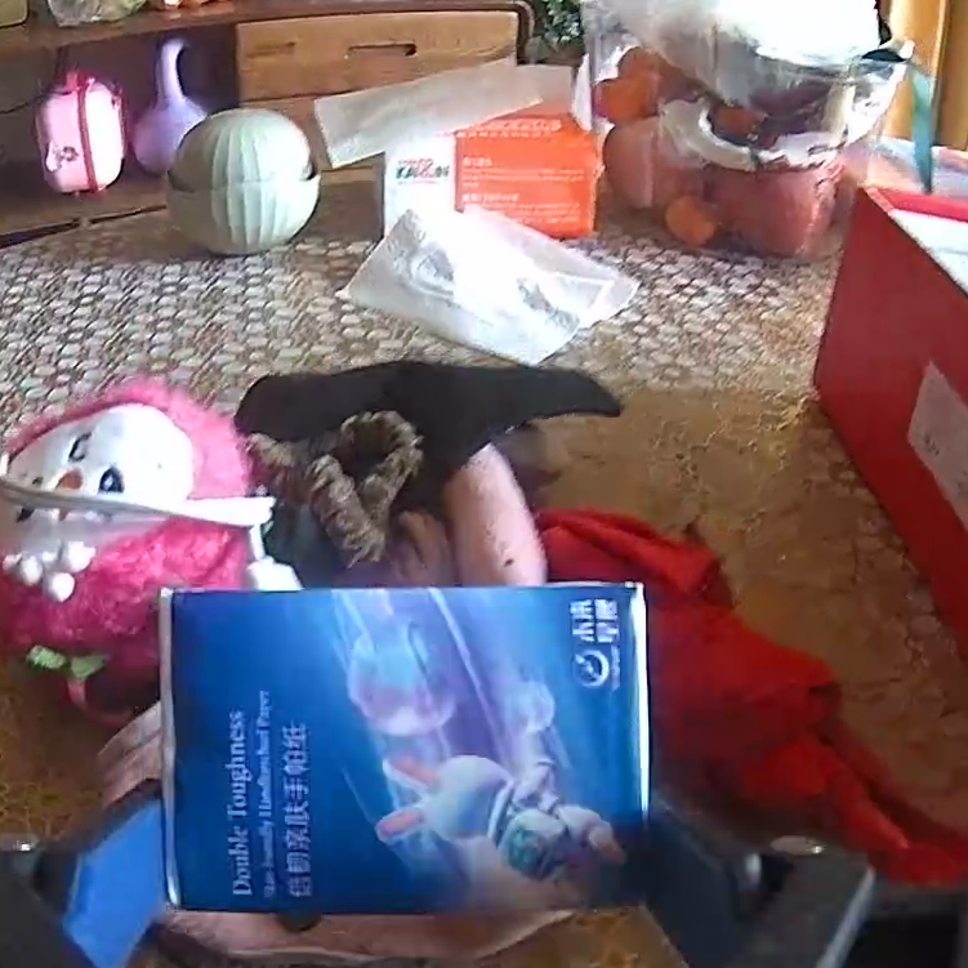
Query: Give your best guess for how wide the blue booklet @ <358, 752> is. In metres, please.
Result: 0.044 metres
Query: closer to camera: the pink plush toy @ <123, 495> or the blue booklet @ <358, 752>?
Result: the blue booklet
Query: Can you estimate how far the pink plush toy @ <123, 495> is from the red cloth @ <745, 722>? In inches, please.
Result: 6.7 inches
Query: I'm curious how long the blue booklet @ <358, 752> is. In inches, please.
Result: 2.6 inches
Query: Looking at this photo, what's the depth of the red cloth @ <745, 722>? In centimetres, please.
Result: 23.2 centimetres
